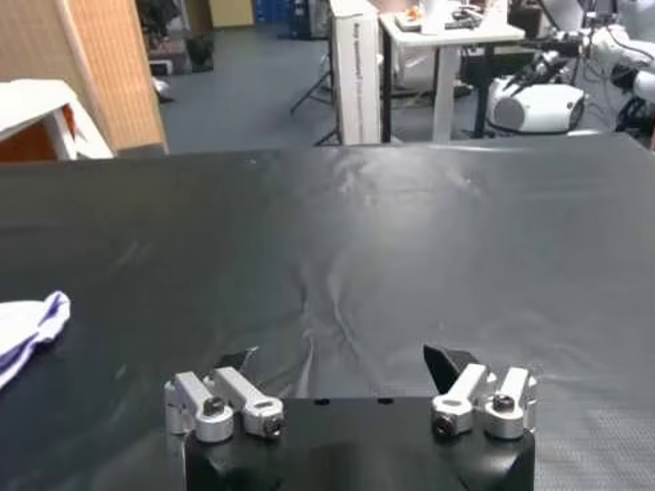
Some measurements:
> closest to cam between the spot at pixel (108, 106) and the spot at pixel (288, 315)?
The spot at pixel (288, 315)
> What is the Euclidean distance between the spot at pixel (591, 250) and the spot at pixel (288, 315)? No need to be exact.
28 cm
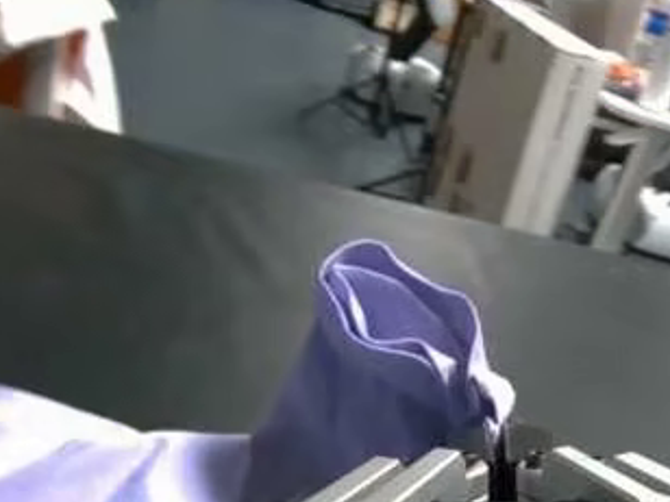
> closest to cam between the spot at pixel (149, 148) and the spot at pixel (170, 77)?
The spot at pixel (149, 148)
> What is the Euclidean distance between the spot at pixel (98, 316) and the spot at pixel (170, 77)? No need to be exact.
322 cm
